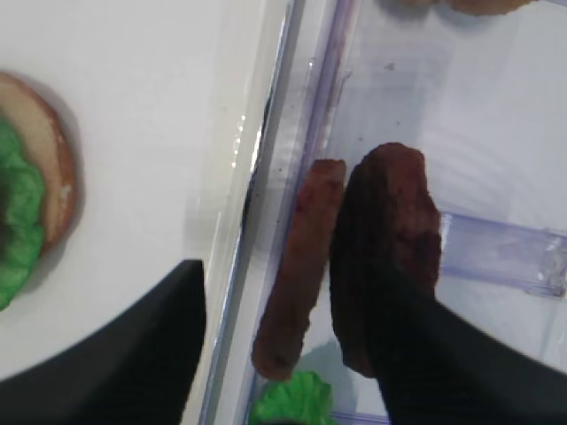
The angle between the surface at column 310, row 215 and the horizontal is 34°.
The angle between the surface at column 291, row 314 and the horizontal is 11°.
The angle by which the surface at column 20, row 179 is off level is 14°.
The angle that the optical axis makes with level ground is 76°.
